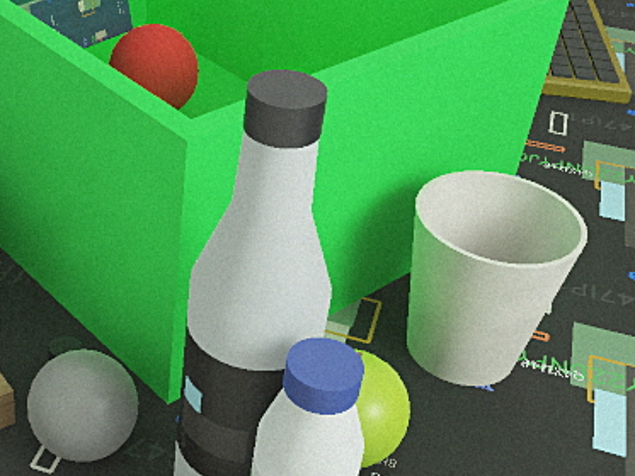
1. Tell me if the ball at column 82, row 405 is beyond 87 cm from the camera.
Nope
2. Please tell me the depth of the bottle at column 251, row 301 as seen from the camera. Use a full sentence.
The distance from the camera to the bottle at column 251, row 301 comes out to 41.3 cm.
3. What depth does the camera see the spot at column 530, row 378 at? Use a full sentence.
From the viewpoint of this photo, the spot at column 530, row 378 is 62.6 cm away.
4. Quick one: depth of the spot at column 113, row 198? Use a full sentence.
From the look of it, the spot at column 113, row 198 is 52.8 cm from the camera.
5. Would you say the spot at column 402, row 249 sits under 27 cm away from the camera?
Nope
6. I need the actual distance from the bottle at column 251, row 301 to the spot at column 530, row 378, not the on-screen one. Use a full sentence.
The actual distance between the bottle at column 251, row 301 and the spot at column 530, row 378 is close to 26.4 cm.
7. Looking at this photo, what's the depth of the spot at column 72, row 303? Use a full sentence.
From the viewpoint of this photo, the spot at column 72, row 303 is 60.5 cm away.
